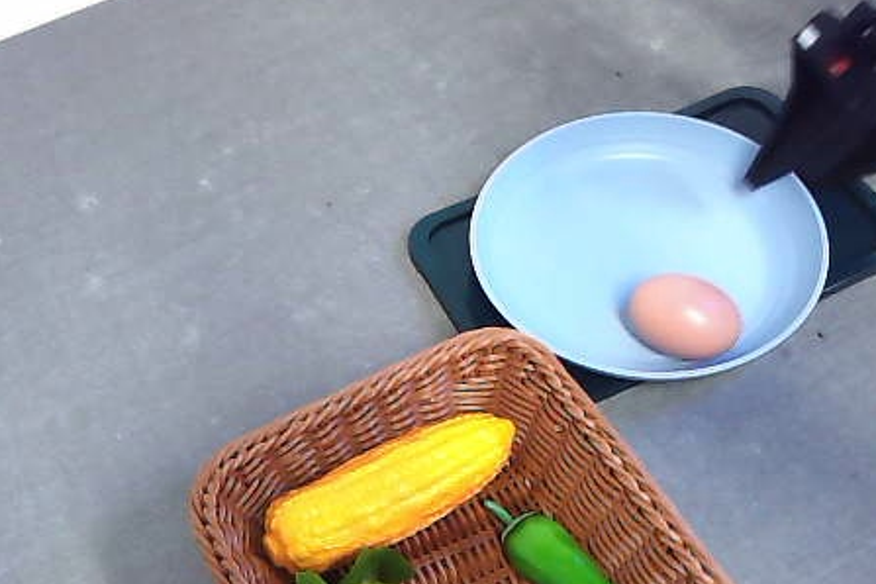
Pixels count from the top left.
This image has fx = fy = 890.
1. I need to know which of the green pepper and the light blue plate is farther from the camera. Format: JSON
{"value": "light blue plate"}
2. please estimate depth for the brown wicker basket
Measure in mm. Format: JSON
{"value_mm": 425}
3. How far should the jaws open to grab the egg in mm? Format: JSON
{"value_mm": 62}
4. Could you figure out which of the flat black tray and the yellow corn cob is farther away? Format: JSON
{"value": "flat black tray"}
